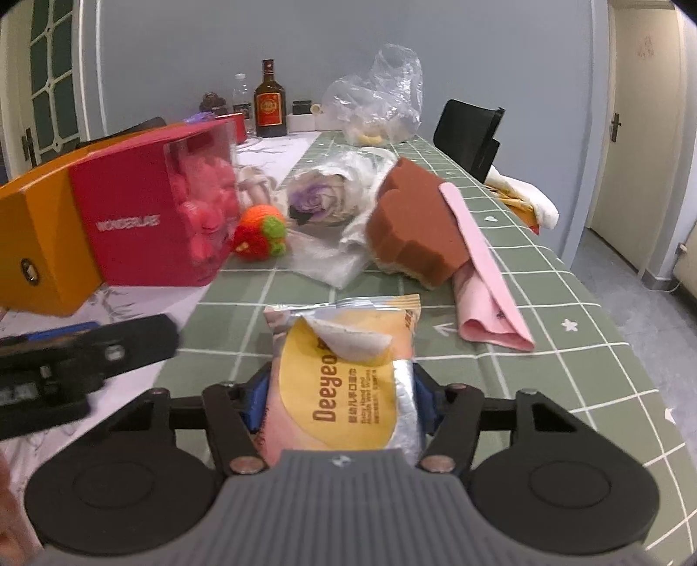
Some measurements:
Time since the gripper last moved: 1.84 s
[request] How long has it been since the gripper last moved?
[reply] It has been 1.84 s since the gripper last moved.
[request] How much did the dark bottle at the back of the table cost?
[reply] The photo doesn't show what the bottle cost, so I can't tell.
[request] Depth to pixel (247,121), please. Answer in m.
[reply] Around 0.903 meters.
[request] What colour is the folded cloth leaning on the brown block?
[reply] The folded cloth is pink.
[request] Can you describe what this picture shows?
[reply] A black gripper is in front of a small packet on a long table covered with a checked cloth, with boxes, a brown sponge-like block, a pink cloth and a bottle further back.
